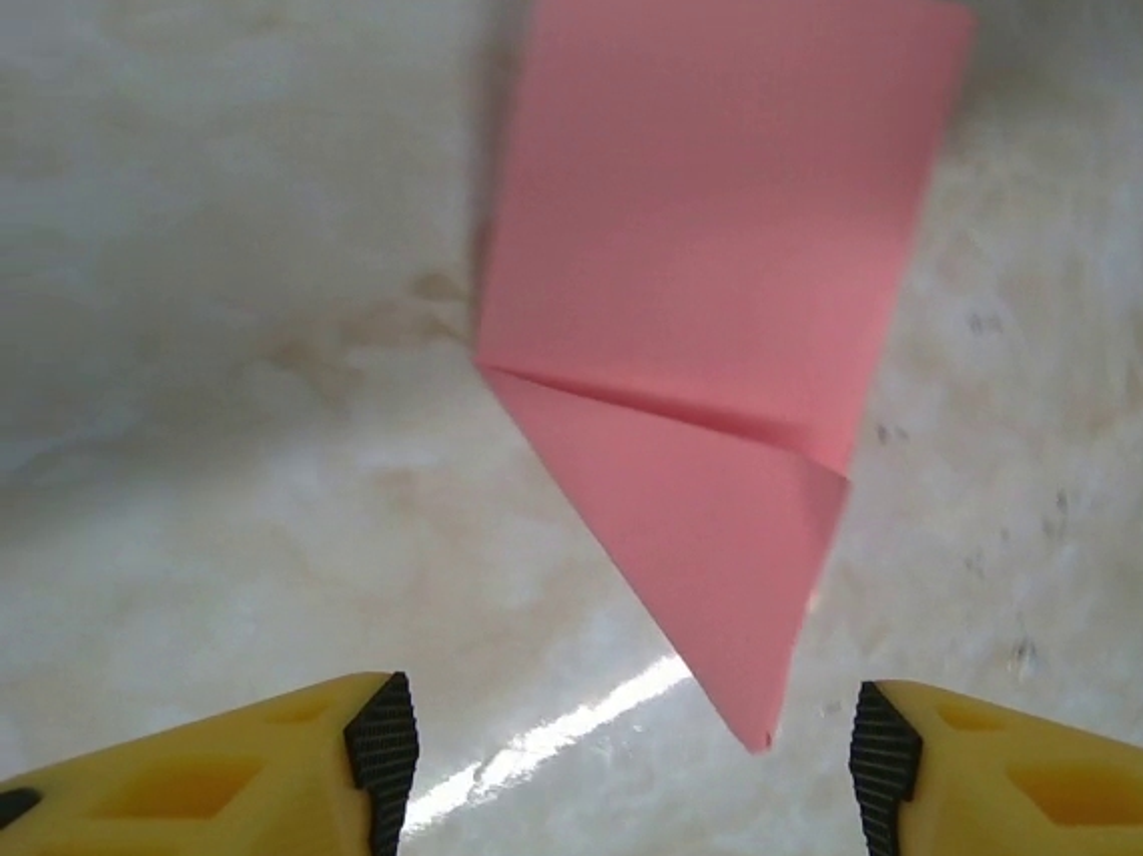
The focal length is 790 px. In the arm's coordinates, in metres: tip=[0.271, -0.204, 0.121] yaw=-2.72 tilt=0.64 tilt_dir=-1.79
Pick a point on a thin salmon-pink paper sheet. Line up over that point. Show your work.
Thin salmon-pink paper sheet: at (728, 121)
Going straight down, the gripper lands at: (452, 585)
Offset right in the picture: about 0.052 m
Offset up in the picture: about 0.109 m
Picture right, in the arm's axes = (cos(yaw), sin(yaw)) = (cos(-2.72), sin(-2.72)) = (-0.912, -0.409)
Picture up, in the arm's axes = (-sin(yaw), cos(yaw)) = (0.409, -0.912)
Move = offset right * picture right + offset up * picture up = 0.052 * (-0.912, -0.409) + 0.109 * (0.409, -0.912) = (-0.003, -0.121) m
Goal = tip + move = (0.271, -0.204) + (-0.003, -0.121) = (0.268, -0.325) m
Length of the move = sqrt((-0.003)^2 + (-0.121)^2) = 0.121 m
Lined up to begin with (within 0.02 m)? 0.121 >= 0.02, so no
